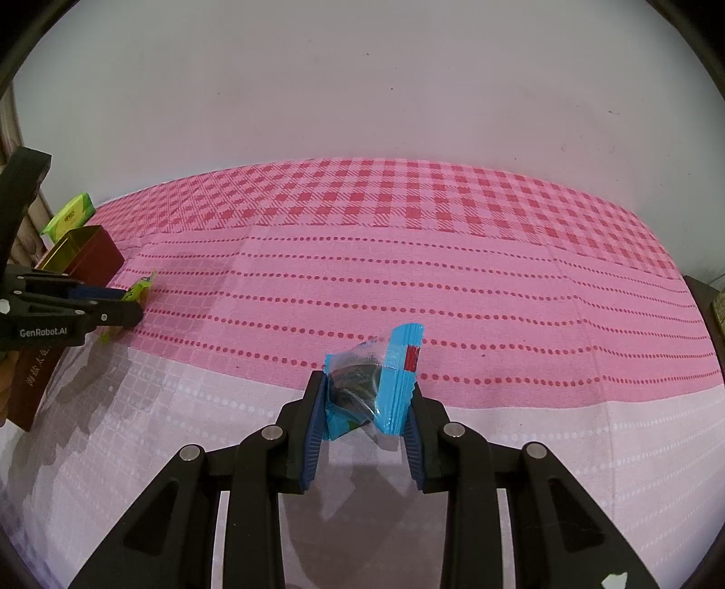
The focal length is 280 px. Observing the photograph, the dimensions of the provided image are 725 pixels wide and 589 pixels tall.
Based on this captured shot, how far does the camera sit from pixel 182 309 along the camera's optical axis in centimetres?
16.7

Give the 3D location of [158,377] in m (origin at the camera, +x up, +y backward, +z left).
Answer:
(-0.043, -0.133, 0.125)

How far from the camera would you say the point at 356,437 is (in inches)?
4.41

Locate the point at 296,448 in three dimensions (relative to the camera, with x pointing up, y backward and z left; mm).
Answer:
(-42, -72, 19)

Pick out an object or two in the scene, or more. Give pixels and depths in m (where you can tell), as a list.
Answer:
- green stick (136, 290): 0.155 m
- blue snack packet (376, 385): 0.100 m
- tin (91, 258)
- green box (70, 213)

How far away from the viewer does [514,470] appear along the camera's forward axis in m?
0.062

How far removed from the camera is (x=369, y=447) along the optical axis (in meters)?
0.108

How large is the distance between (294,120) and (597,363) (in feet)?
1.227

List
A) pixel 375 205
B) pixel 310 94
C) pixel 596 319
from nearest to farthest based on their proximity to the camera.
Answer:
pixel 596 319 < pixel 375 205 < pixel 310 94

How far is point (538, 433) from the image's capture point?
0.102m

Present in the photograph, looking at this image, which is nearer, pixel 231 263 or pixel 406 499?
pixel 406 499

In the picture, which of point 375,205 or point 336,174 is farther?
point 336,174

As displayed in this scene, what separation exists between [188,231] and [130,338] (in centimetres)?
12.6

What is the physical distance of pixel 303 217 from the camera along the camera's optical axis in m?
0.222

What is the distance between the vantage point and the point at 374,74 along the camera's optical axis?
22.1cm

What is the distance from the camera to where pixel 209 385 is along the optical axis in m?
0.130

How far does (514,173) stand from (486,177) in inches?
2.06

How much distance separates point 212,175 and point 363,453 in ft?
1.297
